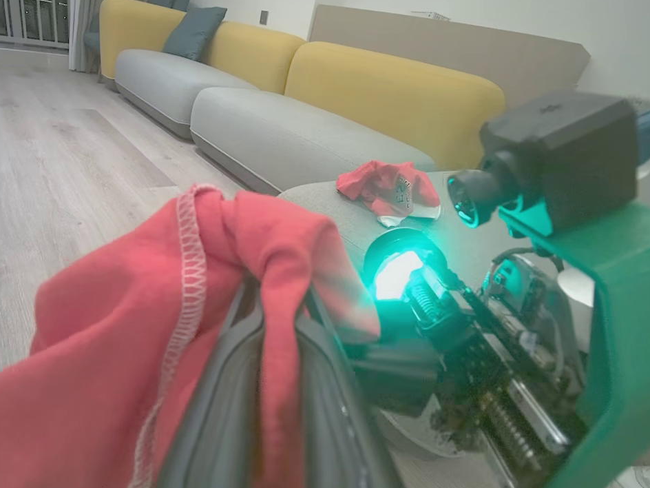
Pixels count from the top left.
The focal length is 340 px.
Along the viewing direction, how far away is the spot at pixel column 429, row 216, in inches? About 27.0in
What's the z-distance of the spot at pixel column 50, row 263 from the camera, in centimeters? About 80.5cm
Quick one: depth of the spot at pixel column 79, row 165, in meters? About 1.330m
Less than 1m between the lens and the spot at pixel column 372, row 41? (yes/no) No
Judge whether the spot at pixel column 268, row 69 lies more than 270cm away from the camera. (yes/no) No
